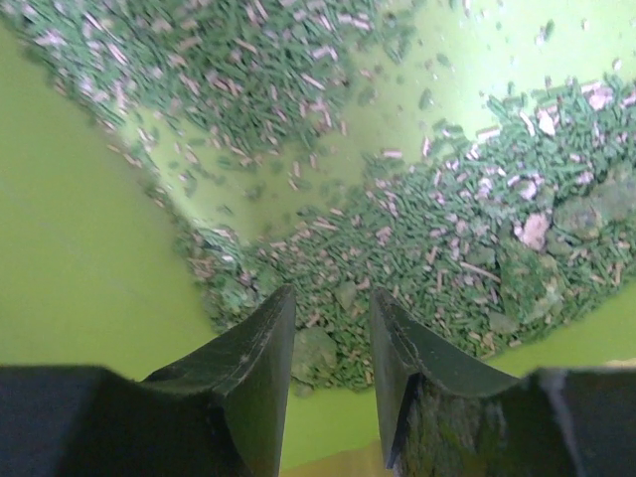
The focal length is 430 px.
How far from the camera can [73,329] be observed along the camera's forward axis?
0.470 feet

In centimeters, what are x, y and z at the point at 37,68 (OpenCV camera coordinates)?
(-10.3, -6.3, 16.1)

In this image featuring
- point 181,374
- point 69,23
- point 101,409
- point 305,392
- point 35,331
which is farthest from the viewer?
point 305,392

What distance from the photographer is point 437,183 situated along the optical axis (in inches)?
6.11

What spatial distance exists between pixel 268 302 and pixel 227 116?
74 mm

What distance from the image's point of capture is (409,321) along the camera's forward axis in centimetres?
10.6

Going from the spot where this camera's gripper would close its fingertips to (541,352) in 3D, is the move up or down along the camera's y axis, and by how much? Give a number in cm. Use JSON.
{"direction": "down", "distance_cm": 2.8}

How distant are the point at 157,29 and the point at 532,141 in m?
0.136

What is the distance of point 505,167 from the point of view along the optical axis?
15.2cm

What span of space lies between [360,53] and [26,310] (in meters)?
0.134

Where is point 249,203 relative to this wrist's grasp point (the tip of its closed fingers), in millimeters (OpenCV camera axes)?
(-31, -34, 20)

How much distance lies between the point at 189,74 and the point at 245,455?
0.129 meters

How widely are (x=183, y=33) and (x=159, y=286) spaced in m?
0.096

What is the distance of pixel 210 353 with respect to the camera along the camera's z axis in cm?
8.9

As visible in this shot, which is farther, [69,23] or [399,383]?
[69,23]

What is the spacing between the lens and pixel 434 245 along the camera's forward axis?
0.162 m

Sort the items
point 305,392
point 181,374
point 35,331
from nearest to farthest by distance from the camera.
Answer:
point 181,374, point 35,331, point 305,392

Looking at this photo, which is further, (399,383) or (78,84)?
(78,84)

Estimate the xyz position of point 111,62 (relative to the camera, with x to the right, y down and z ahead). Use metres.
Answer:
(-0.074, -0.064, 0.157)

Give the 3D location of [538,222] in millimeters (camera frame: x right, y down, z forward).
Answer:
(82, -6, 157)

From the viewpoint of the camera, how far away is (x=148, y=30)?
0.492 feet

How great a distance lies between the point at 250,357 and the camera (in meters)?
0.085

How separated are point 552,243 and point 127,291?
0.164 metres

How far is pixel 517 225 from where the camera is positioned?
0.158 metres

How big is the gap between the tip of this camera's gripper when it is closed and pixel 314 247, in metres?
0.026

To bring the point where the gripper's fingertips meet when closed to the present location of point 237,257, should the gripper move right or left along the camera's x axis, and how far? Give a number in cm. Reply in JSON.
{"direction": "left", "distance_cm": 3.8}

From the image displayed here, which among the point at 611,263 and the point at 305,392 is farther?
the point at 305,392
